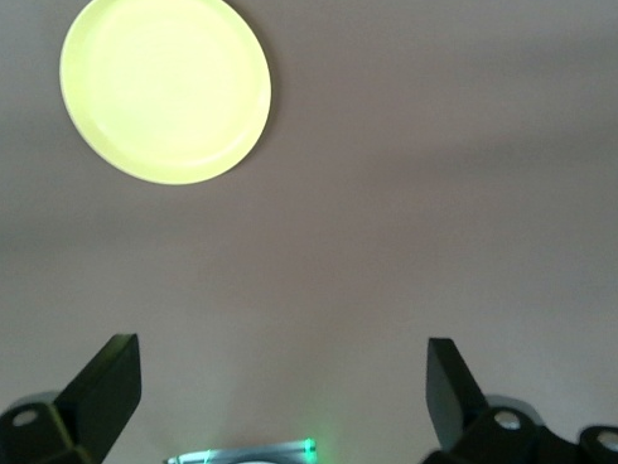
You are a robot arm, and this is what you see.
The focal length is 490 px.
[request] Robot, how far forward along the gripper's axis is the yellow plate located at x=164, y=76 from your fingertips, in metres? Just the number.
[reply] 0.30
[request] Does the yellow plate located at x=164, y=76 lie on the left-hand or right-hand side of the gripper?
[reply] left
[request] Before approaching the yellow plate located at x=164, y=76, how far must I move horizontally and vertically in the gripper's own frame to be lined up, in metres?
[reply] left: 0.13 / up: 0.11
